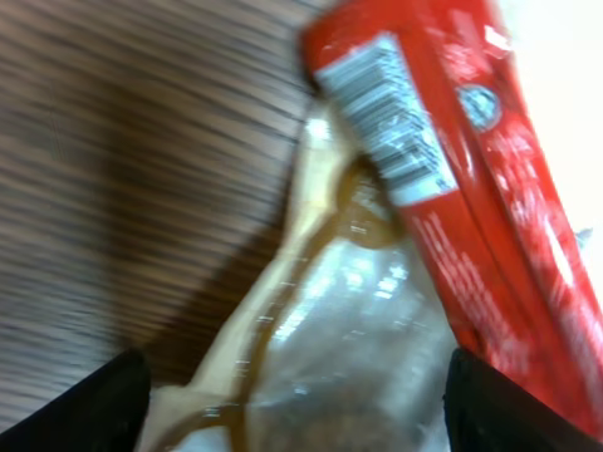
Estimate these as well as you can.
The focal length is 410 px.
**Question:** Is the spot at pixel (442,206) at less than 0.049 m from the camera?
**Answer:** No

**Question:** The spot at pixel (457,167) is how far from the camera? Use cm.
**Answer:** 8.8 cm

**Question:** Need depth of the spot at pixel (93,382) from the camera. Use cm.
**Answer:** 7.2 cm

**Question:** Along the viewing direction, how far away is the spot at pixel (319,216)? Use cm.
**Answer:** 10.1 cm

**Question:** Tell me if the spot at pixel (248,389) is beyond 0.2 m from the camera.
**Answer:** No

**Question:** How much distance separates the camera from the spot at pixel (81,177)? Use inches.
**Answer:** 3.6 in

